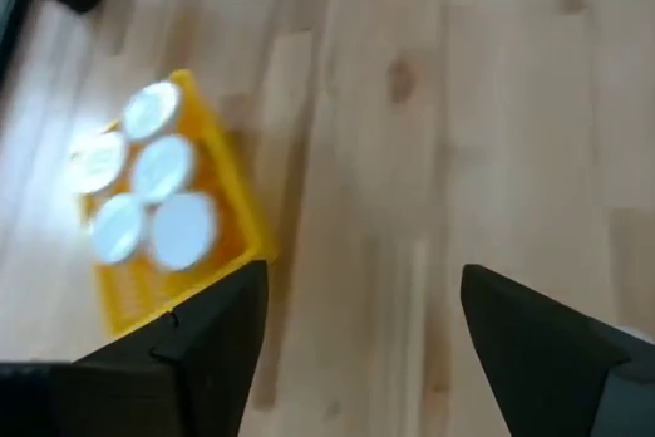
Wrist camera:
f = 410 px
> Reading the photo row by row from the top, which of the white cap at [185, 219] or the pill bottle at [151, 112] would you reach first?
The pill bottle
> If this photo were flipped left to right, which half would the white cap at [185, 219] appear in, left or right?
Right
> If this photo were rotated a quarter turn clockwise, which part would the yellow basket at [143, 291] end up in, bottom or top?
Top
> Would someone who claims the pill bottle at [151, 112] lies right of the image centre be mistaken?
Yes
